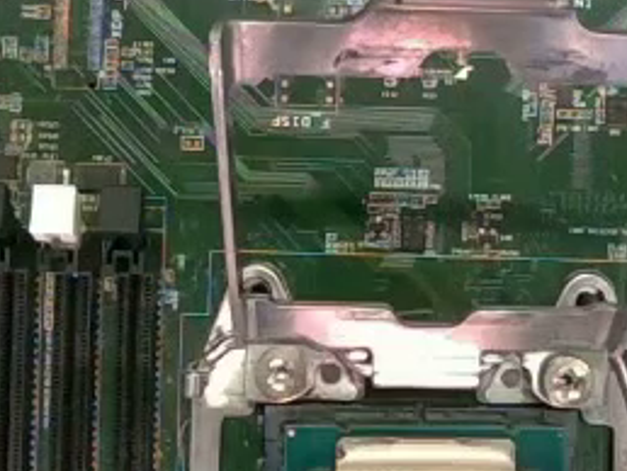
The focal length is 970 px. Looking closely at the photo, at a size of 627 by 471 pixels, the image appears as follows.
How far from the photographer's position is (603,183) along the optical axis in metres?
0.160

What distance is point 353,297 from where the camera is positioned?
161mm

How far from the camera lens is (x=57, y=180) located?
161 millimetres

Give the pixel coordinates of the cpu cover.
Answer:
(460, 47)

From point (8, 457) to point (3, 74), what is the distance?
0.063 metres

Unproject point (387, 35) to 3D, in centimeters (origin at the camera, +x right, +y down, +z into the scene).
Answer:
(0.9, -2.4, 11.6)

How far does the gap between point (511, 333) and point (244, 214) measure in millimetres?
48

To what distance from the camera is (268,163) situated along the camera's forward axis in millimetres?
162

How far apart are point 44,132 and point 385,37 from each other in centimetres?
7.1

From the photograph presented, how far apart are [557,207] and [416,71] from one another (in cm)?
3.3

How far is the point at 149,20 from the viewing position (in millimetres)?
162

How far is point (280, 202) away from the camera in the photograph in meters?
0.162

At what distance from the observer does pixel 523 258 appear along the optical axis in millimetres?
161

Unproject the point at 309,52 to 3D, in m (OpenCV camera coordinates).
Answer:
(0.000, -0.022, 0.118)

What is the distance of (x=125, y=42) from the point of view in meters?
0.162
